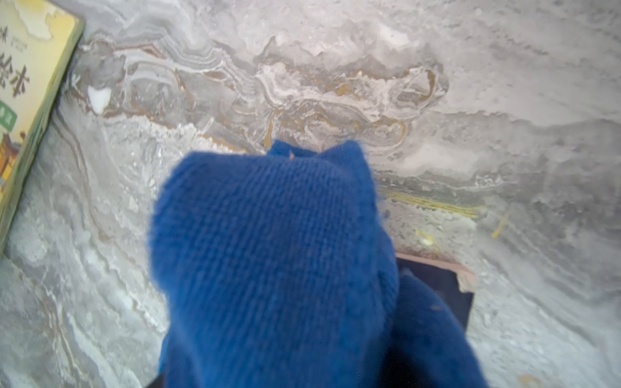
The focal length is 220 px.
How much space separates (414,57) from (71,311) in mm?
286

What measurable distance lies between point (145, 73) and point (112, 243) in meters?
0.116

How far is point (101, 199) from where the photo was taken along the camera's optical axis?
6.29 inches

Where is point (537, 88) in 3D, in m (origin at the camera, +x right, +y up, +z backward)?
(0.111, 0.047, -0.106)

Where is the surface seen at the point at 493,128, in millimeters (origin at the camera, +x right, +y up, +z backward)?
(93, 29, -110)

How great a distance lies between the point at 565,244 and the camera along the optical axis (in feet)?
0.339

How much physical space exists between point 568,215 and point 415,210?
68mm

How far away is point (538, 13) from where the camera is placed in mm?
106

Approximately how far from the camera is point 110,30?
159 millimetres

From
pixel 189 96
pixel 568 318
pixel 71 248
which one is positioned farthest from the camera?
pixel 71 248

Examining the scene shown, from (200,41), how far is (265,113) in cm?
6.6

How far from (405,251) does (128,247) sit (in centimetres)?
18.4

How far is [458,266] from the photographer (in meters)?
0.112

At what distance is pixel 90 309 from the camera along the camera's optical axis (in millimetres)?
161

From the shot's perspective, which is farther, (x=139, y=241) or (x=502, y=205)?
(x=139, y=241)

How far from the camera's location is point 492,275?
10.9cm

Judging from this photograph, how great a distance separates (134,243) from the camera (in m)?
0.154

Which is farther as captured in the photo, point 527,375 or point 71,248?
point 71,248

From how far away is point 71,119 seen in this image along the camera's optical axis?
0.166m

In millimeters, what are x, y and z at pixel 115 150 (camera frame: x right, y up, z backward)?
(-141, 27, -157)

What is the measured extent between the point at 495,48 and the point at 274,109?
119mm

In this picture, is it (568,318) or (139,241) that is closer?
(568,318)

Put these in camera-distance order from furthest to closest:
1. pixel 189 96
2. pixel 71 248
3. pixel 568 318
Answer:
pixel 71 248, pixel 189 96, pixel 568 318
